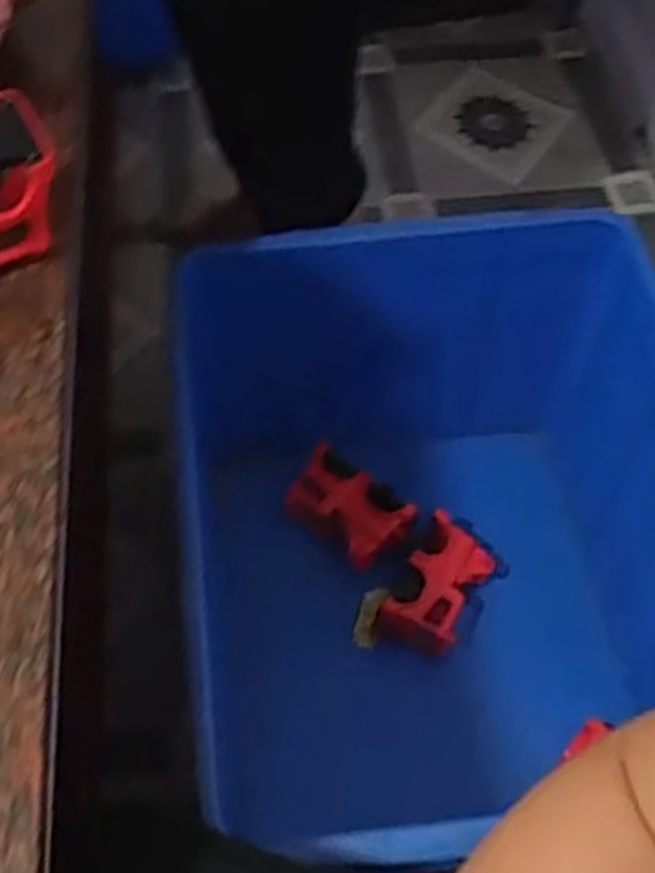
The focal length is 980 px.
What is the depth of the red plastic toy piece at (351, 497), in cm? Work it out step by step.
Endpoints: (300, 473), (400, 543)
Actual size ≈ 14.8 cm
Apparent size = sqrt((400 - 300)^2 + (543 - 473)^2) = 122 px
Depth = focal length * actual size / apparent size = 980 * 14.8 / 122 = 118.9 cm
